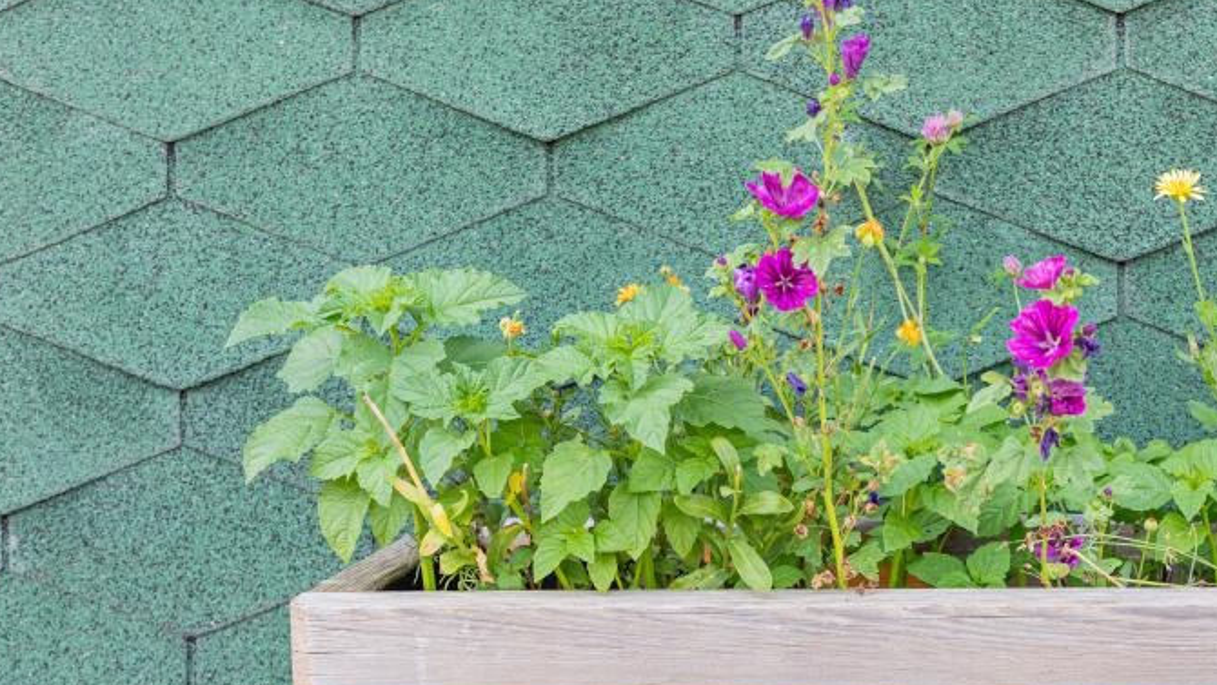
Is it the hexagonal shingle tile at [949, 44] or the weathered wood plank at [909, 664] that's farther from the camera?
Answer:
The hexagonal shingle tile
